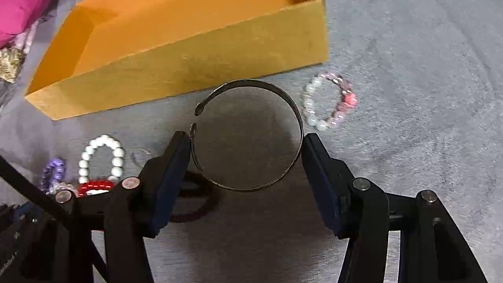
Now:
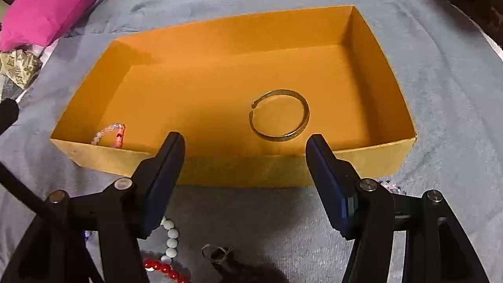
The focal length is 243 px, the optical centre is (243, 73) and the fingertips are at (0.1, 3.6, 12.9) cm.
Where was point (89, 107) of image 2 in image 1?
[59, 67]
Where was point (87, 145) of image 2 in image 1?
[48, 87]
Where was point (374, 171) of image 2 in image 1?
[299, 52]
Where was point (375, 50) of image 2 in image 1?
out of view
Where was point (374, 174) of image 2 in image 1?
[302, 57]
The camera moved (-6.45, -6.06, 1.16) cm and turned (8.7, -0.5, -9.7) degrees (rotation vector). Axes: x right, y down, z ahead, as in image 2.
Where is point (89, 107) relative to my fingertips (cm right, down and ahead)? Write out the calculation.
Match in image 1: (59, 67)
Lens distortion: too large to triangulate
Estimated depth ≈ 28.8 cm
Right of the camera ≈ -21.6 cm
Down from the camera ≈ 4.7 cm
Offset = (right, down, depth) − fingertips = (-21.6, 4.7, 28.8) − (0.1, 3.6, 12.9) = (-21.7, 1.1, 15.9) cm
Between the fingers? no
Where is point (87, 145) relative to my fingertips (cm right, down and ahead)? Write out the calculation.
Match in image 1: (48, 87)
Lens distortion: too large to triangulate
Estimated depth ≈ 19.3 cm
Right of the camera ≈ -15.1 cm
Down from the camera ≈ 7.0 cm
Offset = (right, down, depth) − fingertips = (-15.1, 7.0, 19.3) − (0.1, 3.6, 12.9) = (-15.2, 3.4, 6.4) cm
Between the fingers? no
